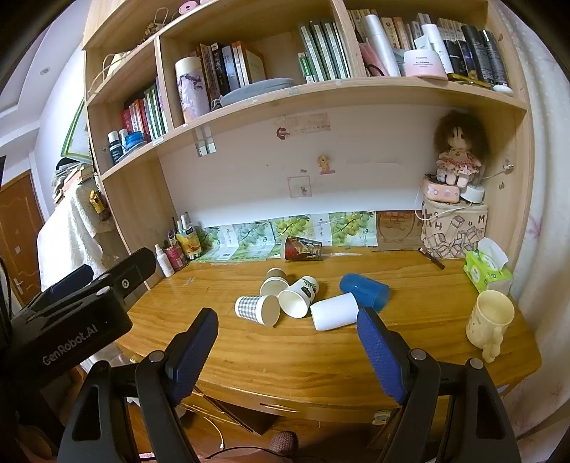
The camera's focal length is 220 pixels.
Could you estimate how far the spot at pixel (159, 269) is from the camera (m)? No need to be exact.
About 0.74 m.
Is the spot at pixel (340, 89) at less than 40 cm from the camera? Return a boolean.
True
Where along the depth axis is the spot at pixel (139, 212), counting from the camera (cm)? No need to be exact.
About 65 cm.
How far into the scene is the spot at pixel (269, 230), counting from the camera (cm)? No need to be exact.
About 78 cm.
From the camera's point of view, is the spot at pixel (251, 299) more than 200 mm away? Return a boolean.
True
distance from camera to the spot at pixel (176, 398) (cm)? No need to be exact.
About 6 cm.
